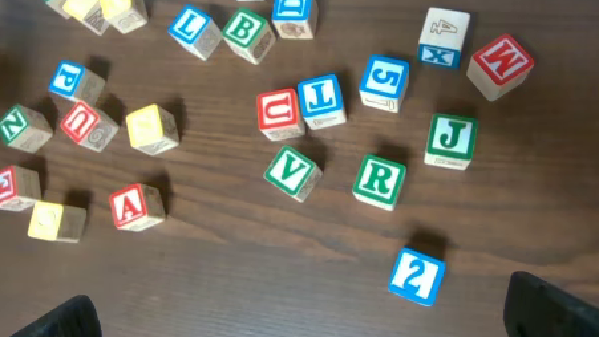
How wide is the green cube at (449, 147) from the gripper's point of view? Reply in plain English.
I'd put it at 3.0 centimeters.
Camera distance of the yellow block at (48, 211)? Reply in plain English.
The camera is 36.2 centimeters from the yellow block at (48, 211).
